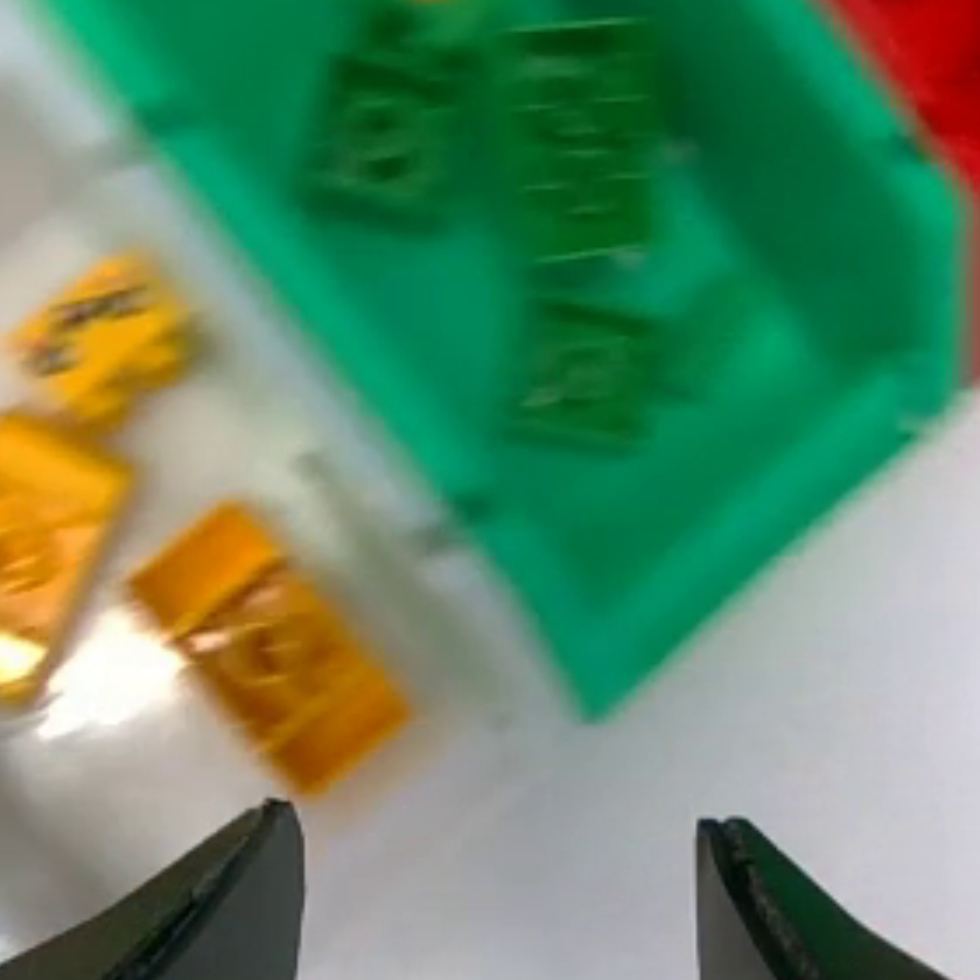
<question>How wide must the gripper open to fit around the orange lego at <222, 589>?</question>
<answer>3.0 centimetres</answer>
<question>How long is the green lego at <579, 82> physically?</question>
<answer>4.7 centimetres</answer>
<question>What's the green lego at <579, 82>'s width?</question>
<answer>3.2 centimetres</answer>
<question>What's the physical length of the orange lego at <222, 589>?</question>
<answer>6.2 centimetres</answer>
